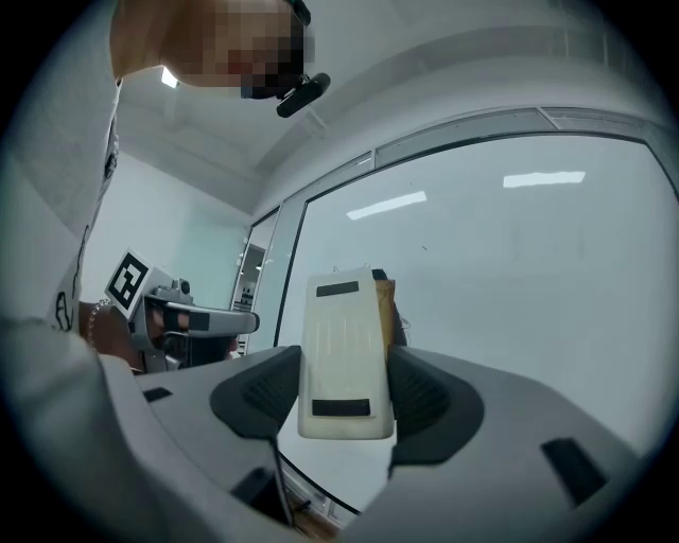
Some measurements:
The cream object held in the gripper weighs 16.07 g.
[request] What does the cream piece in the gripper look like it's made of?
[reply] It looks like it's made of hard plastic.
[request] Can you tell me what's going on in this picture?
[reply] A gripper holds a cream-coloured block with dark strips in front of a large glossy white board, while a person with a second device stands to the left.
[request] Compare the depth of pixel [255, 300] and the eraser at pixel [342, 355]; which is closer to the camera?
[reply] The eraser at pixel [342, 355]
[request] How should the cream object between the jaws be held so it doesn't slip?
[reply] Firmly, by its two long sides.
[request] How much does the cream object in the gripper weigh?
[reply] It weighs 16.07 g.
